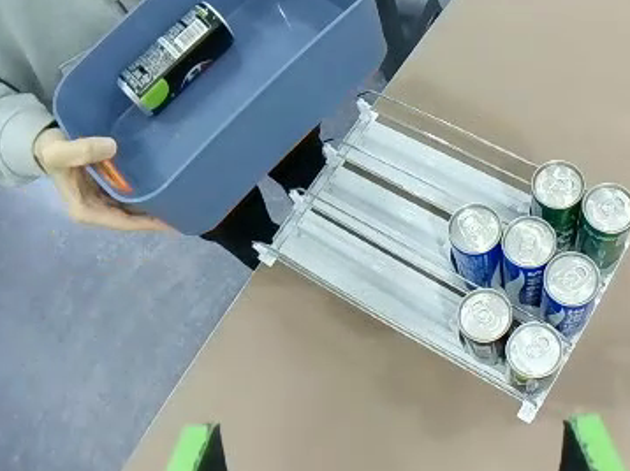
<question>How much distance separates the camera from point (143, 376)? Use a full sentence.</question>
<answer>The distance between the lens and point (143, 376) is 178.1 centimeters.</answer>
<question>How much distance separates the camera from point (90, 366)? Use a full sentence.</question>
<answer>The distance between the lens and point (90, 366) is 184.6 centimeters.</answer>
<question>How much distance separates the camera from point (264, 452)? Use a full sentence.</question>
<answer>The distance between the lens and point (264, 452) is 70.0 centimeters.</answer>
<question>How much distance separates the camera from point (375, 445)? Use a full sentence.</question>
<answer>The distance between the lens and point (375, 445) is 66.6 centimeters.</answer>
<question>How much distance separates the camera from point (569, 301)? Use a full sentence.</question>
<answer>The distance between the lens and point (569, 301) is 52.5 centimeters.</answer>
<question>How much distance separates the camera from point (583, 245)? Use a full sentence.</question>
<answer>The distance between the lens and point (583, 245) is 59.3 centimeters.</answer>
